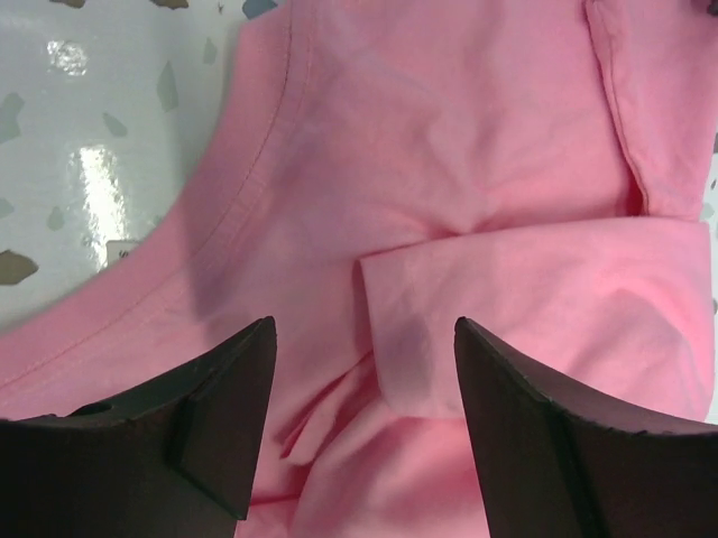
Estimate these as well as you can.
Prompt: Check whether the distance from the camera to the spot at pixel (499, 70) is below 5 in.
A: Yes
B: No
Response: B: No

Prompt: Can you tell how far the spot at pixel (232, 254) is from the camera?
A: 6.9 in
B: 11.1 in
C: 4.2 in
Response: A: 6.9 in

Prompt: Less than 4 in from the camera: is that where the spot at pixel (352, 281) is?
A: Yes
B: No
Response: B: No

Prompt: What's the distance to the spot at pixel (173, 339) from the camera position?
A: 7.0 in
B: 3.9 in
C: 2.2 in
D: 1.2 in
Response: A: 7.0 in

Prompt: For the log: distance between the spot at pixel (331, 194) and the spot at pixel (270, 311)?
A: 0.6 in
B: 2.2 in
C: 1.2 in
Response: B: 2.2 in

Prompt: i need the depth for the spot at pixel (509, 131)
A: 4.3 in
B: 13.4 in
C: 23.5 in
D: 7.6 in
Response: D: 7.6 in

